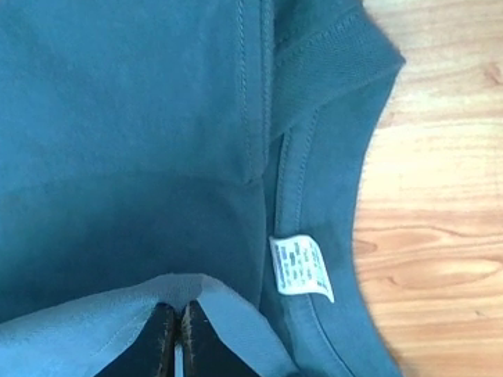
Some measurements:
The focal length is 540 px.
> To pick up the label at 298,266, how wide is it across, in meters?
Just about 0.021 m.
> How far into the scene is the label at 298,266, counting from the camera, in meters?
0.224 m.
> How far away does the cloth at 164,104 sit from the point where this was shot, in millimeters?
The camera is 194 mm from the cloth at 164,104.
